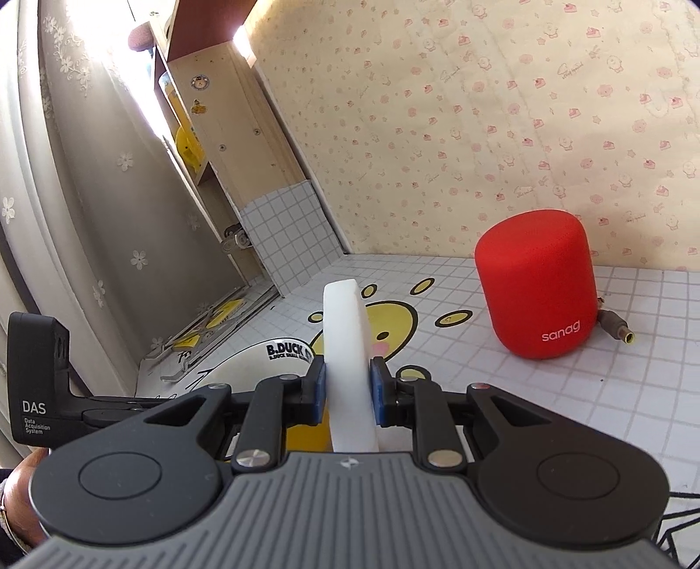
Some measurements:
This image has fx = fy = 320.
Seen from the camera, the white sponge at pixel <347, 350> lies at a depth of 5.2 inches.
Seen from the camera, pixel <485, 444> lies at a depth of 2.6 inches.
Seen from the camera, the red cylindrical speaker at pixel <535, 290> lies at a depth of 6.4 inches.
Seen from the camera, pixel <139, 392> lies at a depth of 17.5 inches.
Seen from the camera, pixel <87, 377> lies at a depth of 13.6 inches.
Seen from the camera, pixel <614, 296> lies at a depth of 7.6 inches.
